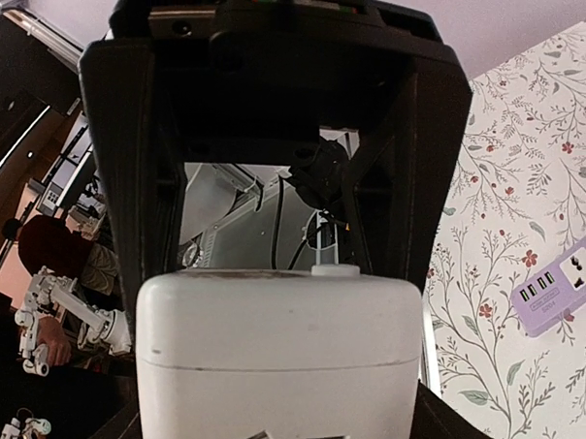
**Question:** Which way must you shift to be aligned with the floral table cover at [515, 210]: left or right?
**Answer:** right

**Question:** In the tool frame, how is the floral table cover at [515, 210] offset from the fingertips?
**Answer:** right by 28.6 cm, then down by 3.1 cm, then forward by 24.4 cm

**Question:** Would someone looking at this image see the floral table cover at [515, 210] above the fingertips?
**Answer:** yes

